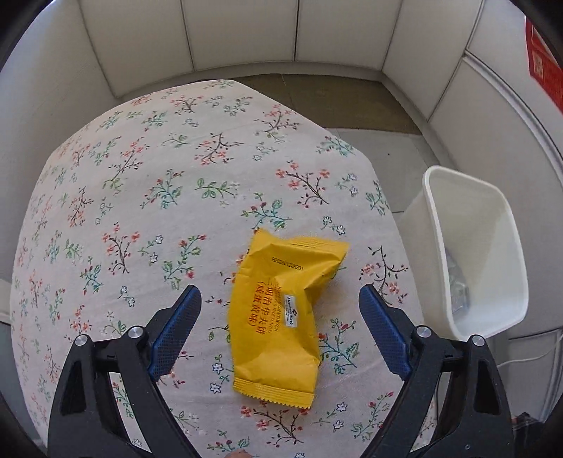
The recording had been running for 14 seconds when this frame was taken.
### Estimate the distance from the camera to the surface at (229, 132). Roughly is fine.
About 236 millimeters

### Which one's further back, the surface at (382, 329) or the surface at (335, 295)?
The surface at (335, 295)

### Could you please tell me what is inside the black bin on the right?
The bin is white, not black; something clear is inside.

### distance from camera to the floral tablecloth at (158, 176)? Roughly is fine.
About 204 millimeters

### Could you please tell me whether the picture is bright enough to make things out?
Yes, the scene is evenly lit and bright enough to see clearly.

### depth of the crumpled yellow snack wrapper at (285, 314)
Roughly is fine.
About 144 millimeters

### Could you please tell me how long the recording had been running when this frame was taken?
It had been running for 14 seconds.

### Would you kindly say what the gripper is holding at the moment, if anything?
The gripper does not appear to be holding anything, as its jaws are open.

